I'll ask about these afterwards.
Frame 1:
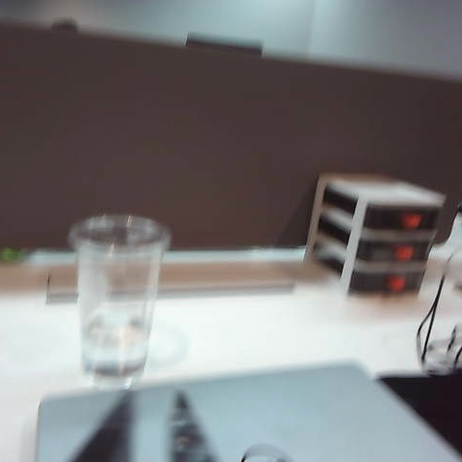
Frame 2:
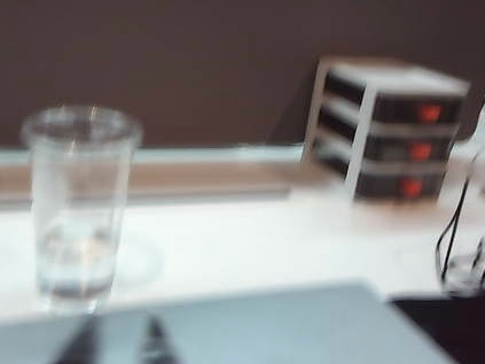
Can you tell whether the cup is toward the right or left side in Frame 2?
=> left
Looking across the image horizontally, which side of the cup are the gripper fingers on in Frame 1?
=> right
